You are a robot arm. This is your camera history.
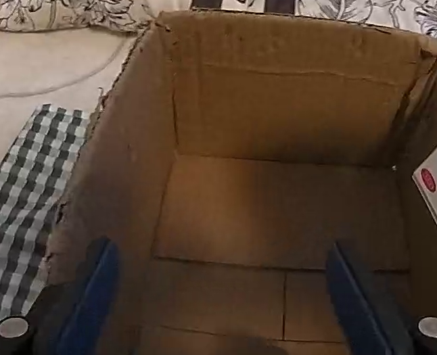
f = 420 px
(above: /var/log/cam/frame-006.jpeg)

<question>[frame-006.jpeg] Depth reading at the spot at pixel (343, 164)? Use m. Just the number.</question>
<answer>0.362</answer>
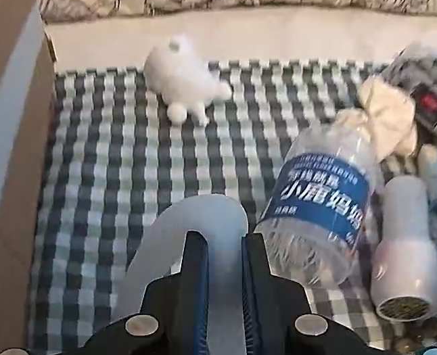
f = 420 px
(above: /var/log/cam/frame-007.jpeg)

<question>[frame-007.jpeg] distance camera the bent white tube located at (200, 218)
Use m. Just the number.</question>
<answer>0.132</answer>
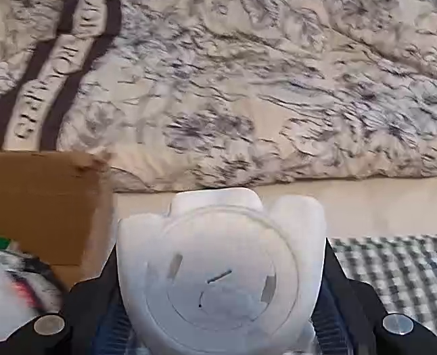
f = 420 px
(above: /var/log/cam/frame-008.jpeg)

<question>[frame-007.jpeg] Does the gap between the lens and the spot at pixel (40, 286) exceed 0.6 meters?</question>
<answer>no</answer>
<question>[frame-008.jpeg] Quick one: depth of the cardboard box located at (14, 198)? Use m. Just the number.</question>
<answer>0.366</answer>
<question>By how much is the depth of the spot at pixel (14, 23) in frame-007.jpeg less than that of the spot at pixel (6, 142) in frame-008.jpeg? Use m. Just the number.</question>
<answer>0.322</answer>
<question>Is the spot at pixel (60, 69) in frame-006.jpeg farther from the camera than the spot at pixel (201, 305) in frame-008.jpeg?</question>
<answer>yes</answer>
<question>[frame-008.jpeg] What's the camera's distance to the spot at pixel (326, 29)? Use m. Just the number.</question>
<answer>0.747</answer>
